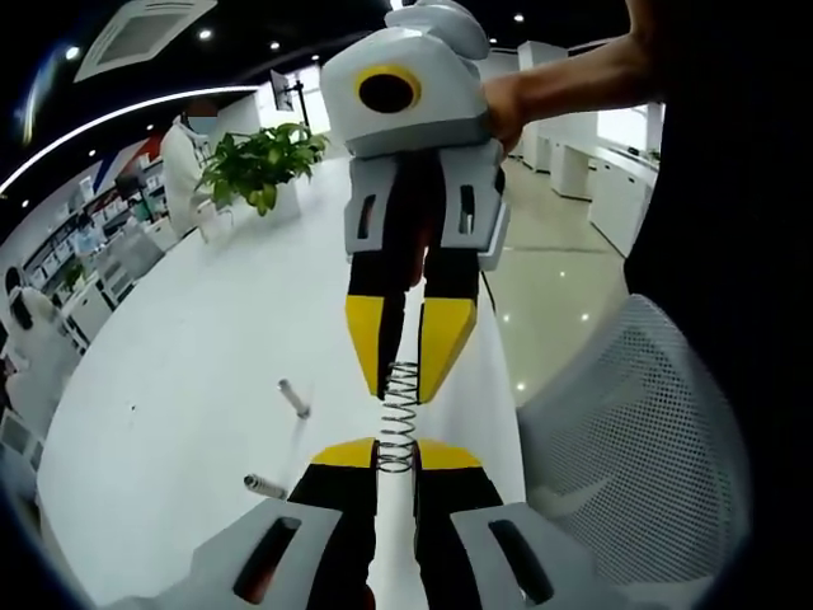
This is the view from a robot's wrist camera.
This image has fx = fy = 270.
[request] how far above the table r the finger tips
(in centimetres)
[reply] 13.2
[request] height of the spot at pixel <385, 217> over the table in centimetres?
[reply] 20.2
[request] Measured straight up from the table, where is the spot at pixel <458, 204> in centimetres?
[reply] 20.9
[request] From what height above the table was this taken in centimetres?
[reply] 25.3
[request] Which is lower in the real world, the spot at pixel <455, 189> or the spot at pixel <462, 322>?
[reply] spot at pixel <462, 322>
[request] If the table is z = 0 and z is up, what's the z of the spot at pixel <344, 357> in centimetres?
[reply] 0.0
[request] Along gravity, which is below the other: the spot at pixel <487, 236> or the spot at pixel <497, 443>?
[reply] spot at pixel <497, 443>
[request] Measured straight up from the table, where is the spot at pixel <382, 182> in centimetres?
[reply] 21.7
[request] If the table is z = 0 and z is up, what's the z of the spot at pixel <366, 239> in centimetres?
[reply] 19.4
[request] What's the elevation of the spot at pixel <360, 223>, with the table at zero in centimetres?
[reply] 20.0
